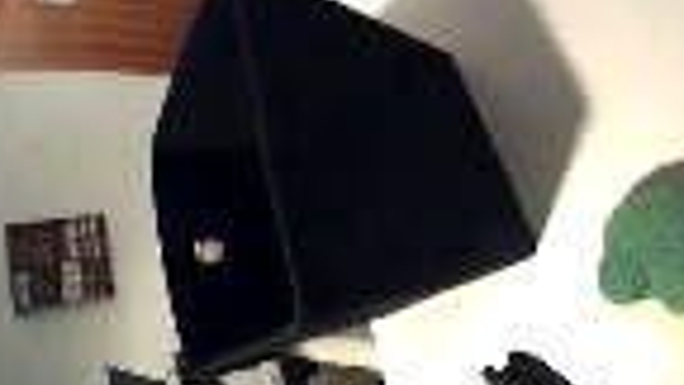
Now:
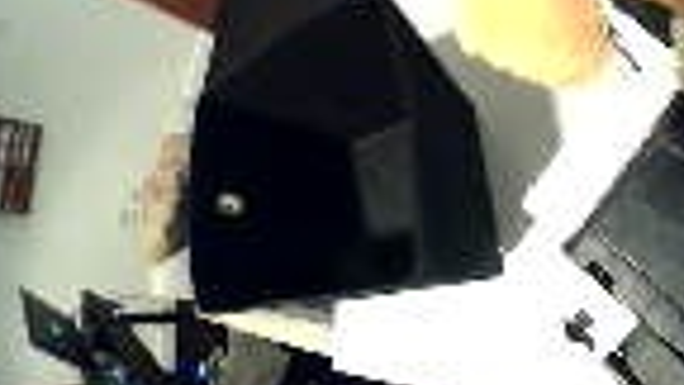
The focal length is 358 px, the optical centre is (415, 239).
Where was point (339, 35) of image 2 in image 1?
[236, 36]
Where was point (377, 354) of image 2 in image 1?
[418, 366]
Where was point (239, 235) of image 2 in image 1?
[226, 278]
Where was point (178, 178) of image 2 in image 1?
hidden
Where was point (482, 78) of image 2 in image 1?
[452, 21]
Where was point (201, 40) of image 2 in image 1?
hidden
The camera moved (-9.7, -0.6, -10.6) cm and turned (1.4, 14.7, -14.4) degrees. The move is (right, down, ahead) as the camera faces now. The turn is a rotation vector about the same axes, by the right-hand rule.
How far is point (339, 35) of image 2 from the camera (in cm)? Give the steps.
Match in image 1: (236, 36)
Lens distortion: too large to triangulate
Depth ≈ 34.4 cm
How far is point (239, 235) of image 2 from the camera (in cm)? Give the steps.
Match in image 1: (226, 278)
Lens distortion: too large to triangulate
Depth ≈ 42.5 cm
